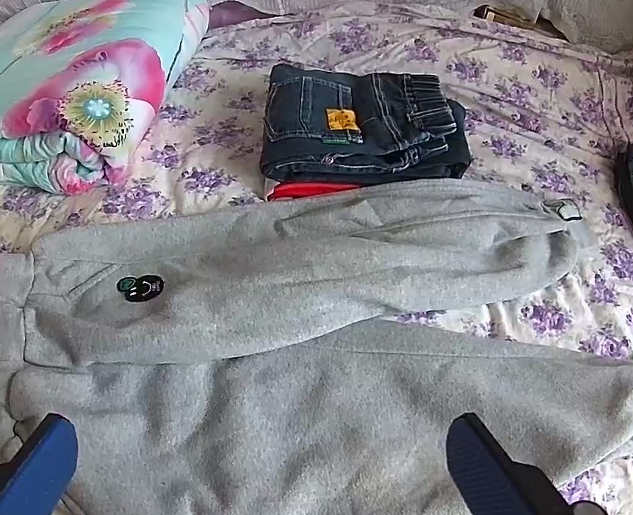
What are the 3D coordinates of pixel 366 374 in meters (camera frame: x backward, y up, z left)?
(-0.382, -0.100, -0.045)

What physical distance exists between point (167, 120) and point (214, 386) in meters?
0.399

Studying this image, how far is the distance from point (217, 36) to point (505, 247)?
0.590 m

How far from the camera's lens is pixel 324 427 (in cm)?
35.0

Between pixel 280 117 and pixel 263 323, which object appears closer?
pixel 263 323

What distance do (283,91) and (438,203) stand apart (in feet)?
0.732

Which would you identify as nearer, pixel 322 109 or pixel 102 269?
pixel 102 269

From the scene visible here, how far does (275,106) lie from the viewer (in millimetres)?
508

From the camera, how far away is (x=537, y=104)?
62.9 centimetres

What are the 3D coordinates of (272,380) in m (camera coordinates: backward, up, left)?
(-0.372, -0.103, 0.037)

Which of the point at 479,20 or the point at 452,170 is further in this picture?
the point at 479,20

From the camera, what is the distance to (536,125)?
2.043 feet

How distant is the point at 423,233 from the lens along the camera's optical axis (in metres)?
0.464

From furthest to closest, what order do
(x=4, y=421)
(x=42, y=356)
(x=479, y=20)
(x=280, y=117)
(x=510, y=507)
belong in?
(x=479, y=20) → (x=280, y=117) → (x=42, y=356) → (x=4, y=421) → (x=510, y=507)

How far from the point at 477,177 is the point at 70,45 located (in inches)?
23.02

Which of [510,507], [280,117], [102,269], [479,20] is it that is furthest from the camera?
[479,20]

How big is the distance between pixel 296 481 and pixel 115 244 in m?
0.298

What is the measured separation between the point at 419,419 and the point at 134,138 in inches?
17.10

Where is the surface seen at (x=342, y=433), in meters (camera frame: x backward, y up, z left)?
(-0.349, -0.142, -0.024)

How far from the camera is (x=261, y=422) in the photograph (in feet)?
1.148

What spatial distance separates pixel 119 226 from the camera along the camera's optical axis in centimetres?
45.3

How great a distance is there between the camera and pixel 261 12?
2.377ft

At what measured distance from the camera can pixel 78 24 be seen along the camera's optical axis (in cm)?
55.2
